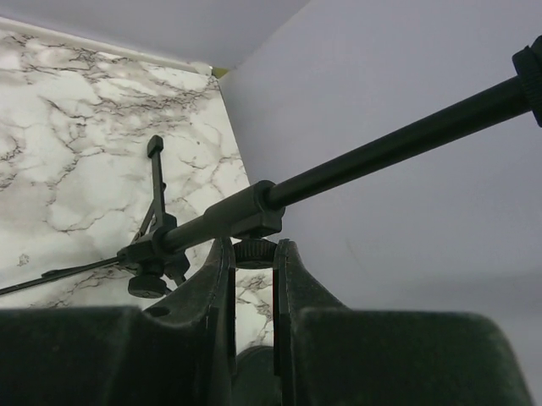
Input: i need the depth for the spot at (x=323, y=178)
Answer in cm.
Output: Approximately 12.3 cm
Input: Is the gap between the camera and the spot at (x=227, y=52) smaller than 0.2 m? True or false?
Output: False
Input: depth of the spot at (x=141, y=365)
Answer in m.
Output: Approximately 0.037 m
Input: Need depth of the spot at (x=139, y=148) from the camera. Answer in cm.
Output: Approximately 28.7 cm
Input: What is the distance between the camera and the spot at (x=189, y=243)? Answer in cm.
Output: Approximately 17.8 cm
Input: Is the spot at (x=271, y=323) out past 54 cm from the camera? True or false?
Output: False
